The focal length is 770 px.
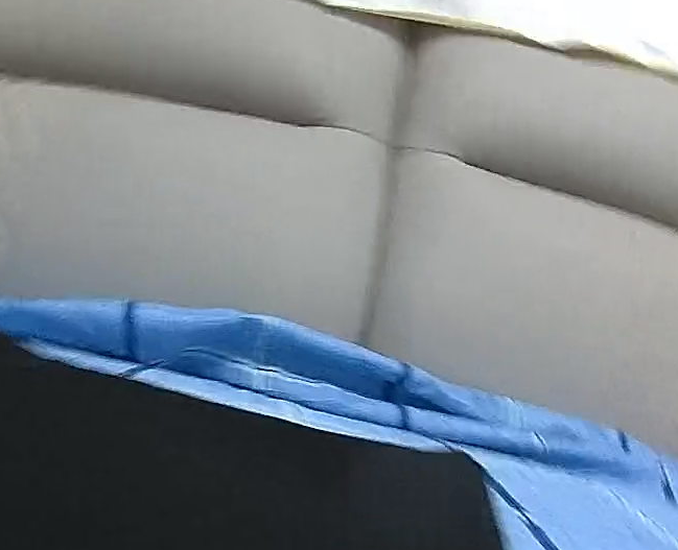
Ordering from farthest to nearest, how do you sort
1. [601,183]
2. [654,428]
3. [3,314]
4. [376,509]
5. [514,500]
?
[601,183], [654,428], [3,314], [514,500], [376,509]

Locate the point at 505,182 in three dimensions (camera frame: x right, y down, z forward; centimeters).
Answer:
(15.3, -8.7, 69.9)

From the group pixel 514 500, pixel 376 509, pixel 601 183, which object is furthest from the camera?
pixel 601 183

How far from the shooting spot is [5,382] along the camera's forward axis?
287 millimetres

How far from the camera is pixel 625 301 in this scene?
653 millimetres

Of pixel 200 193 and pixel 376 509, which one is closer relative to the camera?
pixel 376 509

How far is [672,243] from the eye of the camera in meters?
0.69

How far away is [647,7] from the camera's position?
2.811ft

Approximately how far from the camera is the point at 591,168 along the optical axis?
0.70 meters

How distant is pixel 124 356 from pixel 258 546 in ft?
1.15

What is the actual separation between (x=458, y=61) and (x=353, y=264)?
0.24 meters

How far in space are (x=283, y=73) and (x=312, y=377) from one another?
0.29m

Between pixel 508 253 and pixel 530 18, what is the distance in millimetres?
261

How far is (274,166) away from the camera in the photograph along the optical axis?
25.88 inches

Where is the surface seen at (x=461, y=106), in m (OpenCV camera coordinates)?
(0.118, -0.157, 0.712)

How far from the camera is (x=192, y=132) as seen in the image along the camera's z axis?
2.146ft

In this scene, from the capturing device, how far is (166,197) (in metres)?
0.62

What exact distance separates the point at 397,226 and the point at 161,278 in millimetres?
208

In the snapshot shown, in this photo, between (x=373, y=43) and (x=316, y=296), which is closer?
(x=316, y=296)

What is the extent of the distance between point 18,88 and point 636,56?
0.60 metres

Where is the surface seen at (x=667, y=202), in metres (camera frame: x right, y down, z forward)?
(0.318, -0.078, 0.702)

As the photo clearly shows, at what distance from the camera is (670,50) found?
765 mm

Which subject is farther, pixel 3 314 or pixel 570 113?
pixel 570 113
